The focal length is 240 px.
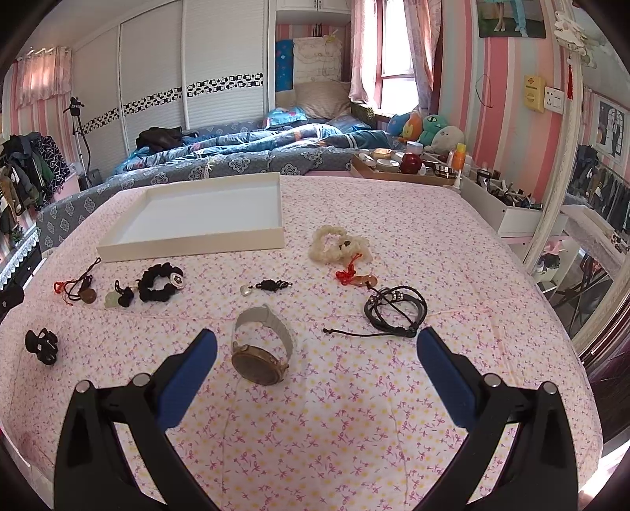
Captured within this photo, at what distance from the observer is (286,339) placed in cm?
22.0

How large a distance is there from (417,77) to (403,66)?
77.9 cm

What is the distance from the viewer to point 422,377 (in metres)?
0.192

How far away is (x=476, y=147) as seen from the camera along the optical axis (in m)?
0.859

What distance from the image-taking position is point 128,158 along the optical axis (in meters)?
1.740

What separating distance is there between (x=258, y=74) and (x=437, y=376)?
296.7 cm

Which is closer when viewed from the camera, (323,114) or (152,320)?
(152,320)

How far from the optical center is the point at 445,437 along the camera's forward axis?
14.2cm

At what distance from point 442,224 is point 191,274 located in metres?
0.444

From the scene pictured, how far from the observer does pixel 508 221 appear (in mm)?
532

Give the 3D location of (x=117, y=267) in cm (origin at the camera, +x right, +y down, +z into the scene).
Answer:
(-32.2, 1.6, 29.7)

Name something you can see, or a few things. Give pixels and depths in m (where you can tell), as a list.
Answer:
- black cord bracelet (396,311)
- cream bead bracelet (339,245)
- red knot pendant (356,277): 0.296 m
- gold watch (260,354): 0.174 m
- small black knot charm (272,286): 0.279 m

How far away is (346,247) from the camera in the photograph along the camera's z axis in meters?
0.307

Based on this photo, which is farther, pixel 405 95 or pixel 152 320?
pixel 405 95

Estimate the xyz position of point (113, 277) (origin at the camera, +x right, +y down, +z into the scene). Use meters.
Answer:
(-0.317, 0.030, 0.280)

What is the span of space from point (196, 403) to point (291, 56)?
3.180 metres

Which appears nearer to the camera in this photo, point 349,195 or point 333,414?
point 333,414

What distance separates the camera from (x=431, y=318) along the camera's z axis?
24.9 centimetres
